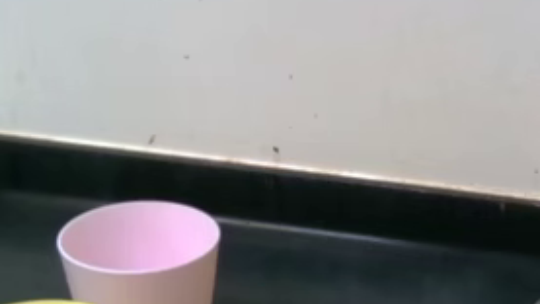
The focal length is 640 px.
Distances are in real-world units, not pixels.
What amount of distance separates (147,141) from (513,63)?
0.31 metres

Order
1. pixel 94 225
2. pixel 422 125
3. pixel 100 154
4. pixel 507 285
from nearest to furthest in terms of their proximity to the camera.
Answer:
1. pixel 94 225
2. pixel 507 285
3. pixel 422 125
4. pixel 100 154

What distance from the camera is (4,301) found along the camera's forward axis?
0.43 meters

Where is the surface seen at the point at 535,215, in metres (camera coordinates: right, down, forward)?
(0.217, 0.051, 0.498)

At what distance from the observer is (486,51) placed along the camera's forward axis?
0.49 meters

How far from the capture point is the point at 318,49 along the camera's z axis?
515mm

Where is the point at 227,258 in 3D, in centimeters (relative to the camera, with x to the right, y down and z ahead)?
(-3.2, 8.2, 49.3)

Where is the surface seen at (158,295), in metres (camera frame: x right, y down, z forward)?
(-0.054, 0.071, 0.317)

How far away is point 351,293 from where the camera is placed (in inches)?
17.59

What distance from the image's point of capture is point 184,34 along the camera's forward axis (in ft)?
1.75

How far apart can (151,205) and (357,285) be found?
169mm

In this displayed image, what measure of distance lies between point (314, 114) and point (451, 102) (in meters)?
0.11

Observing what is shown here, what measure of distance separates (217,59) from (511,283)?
29.3cm

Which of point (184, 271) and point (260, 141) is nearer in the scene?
point (184, 271)

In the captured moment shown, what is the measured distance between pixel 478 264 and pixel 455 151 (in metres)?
0.10

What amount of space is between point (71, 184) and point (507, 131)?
0.37 metres

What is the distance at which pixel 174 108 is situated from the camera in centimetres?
55.3

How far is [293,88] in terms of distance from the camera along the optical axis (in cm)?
52.8

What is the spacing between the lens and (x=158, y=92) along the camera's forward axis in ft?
1.81

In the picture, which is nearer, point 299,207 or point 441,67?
point 441,67

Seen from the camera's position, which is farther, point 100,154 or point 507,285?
point 100,154

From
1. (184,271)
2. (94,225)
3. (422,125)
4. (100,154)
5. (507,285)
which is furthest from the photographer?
(100,154)

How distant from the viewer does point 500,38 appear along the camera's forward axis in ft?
1.59
